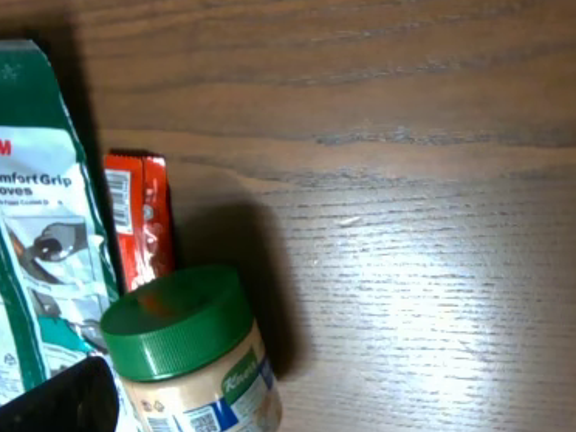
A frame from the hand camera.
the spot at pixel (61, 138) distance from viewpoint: 0.262 m.
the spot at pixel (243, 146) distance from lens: 0.239 m.
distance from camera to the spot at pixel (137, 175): 0.266 m.
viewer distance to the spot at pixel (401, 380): 0.256 m.
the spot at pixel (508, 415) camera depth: 0.240 m.
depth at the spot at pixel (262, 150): 0.237 m.
